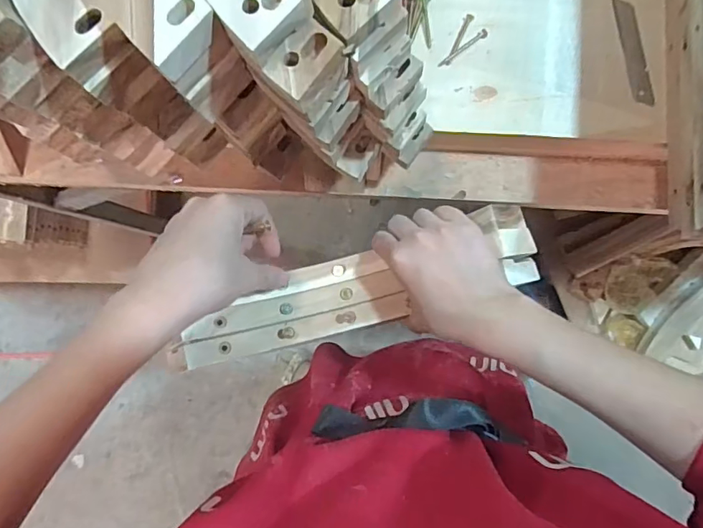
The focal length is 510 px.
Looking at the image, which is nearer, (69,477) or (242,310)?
(242,310)

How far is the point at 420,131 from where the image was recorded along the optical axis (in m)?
0.445

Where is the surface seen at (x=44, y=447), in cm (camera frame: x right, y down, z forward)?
(-16.0, 9.6, 26.6)

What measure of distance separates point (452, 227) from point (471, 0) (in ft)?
0.816

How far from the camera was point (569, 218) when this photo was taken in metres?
0.828

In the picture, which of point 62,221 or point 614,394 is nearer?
point 614,394

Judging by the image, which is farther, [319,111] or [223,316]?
[223,316]

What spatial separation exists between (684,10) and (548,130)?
142mm

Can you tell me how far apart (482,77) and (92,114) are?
0.329 m

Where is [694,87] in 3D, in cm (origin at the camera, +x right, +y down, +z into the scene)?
(27.3, -14.0, 40.5)

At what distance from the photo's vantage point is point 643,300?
0.778 metres

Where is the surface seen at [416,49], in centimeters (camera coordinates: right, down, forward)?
(6.1, -20.0, 47.6)

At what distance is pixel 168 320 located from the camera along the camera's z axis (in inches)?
11.10

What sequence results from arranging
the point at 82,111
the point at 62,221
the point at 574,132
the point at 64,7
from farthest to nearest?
the point at 62,221 > the point at 574,132 > the point at 82,111 > the point at 64,7

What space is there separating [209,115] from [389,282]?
187 mm

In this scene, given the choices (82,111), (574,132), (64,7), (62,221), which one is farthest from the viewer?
(62,221)

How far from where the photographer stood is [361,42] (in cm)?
28.6

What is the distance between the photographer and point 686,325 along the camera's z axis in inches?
30.53

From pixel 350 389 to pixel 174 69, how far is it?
30.6 cm

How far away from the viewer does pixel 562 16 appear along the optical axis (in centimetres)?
46.8

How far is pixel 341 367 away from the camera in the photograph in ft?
1.694

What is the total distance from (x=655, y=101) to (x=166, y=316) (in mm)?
451

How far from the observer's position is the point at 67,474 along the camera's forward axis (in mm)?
1340
